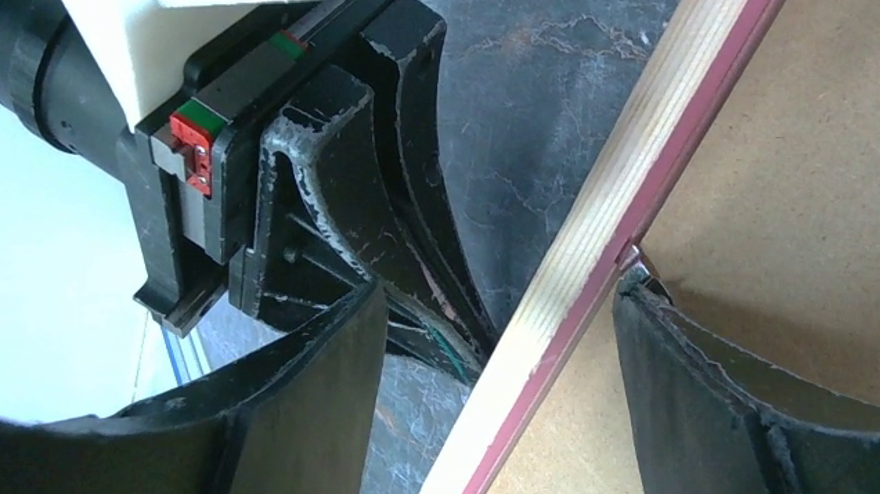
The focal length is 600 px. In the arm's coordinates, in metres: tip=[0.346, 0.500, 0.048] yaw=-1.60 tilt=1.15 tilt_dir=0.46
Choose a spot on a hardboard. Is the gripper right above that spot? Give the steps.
Hardboard: at (869, 238)
Where the gripper would land: (547, 292)
Gap right in the image ≈ 0.074 m
Gap up in the image ≈ 0.013 m
Image right, in the arm's axes = (cos(yaw), sin(yaw)) = (cos(-1.60), sin(-1.60)) = (-0.029, -1.000)
Image up, in the arm's axes = (-sin(yaw), cos(yaw)) = (1.000, -0.029)
Move = gap right × image right + gap up × image up = 0.074 × (-0.029, -1.000) + 0.013 × (1.000, -0.029) = (0.011, -0.074) m
New position = tip + move = (0.346, 0.500) + (0.011, -0.074) = (0.357, 0.426) m
Distance to move = √(0.011² + (-0.074)²) = 0.075 m
Lined up (within 0.02 m)? 0.075 ≥ 0.02, so no
